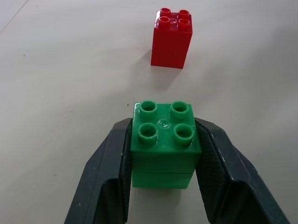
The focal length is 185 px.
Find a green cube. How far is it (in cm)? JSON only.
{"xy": [164, 142], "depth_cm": 8.1}
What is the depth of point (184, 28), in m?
0.16
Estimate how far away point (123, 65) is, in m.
0.18
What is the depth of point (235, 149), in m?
0.07
